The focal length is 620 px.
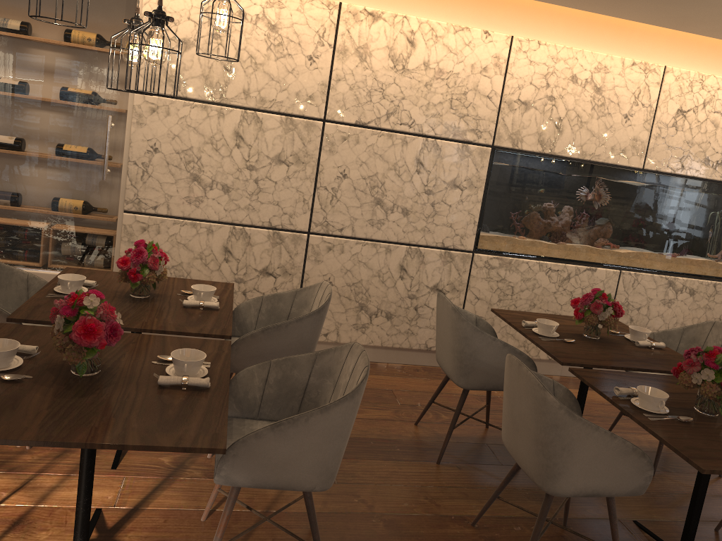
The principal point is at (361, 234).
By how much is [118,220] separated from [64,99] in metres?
0.84

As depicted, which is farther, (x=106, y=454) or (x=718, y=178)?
(x=718, y=178)

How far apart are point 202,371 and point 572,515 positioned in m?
1.97

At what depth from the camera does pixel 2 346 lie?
2.12m

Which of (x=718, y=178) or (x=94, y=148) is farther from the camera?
(x=718, y=178)

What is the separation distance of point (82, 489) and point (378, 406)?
2074 mm

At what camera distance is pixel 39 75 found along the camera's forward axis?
3946 mm

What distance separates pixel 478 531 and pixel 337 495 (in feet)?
2.14

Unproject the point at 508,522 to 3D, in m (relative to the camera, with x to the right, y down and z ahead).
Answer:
(0.68, 1.33, 2.89)

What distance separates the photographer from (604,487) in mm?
2356

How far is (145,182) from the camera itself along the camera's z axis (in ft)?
13.6

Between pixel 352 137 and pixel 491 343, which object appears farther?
pixel 352 137

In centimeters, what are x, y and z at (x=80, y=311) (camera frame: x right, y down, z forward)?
(-92, 25, 204)

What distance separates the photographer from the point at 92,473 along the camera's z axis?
2.16 metres

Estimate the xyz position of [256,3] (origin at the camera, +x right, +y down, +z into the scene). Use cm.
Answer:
(-68, -150, 407)

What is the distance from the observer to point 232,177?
424 centimetres

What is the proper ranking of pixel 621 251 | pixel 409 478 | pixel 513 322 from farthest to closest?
pixel 621 251
pixel 513 322
pixel 409 478

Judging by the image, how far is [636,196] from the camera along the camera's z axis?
4847 millimetres

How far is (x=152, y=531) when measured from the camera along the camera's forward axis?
246cm

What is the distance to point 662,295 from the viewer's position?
503 centimetres

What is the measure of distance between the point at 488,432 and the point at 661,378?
115 cm

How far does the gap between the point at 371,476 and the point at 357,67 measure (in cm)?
261

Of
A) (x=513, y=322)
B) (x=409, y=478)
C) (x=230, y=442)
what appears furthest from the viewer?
(x=513, y=322)
